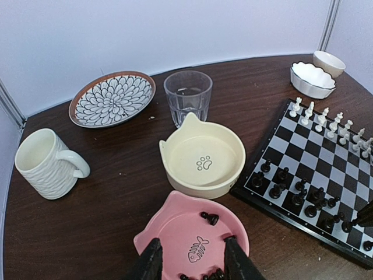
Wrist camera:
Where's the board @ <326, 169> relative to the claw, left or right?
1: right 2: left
1
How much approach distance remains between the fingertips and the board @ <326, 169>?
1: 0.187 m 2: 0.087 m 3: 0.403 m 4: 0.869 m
1
